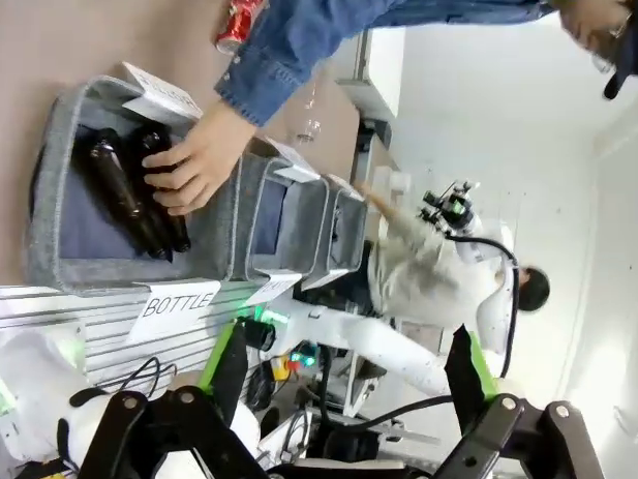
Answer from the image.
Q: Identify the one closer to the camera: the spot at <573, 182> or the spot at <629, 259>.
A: the spot at <629, 259>
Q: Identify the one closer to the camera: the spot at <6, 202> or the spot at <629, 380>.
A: the spot at <6, 202>
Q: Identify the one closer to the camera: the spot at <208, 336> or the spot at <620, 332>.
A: the spot at <208, 336>
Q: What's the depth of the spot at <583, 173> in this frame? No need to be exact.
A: 2.9 m
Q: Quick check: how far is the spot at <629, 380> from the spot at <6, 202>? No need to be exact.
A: 3.0 m
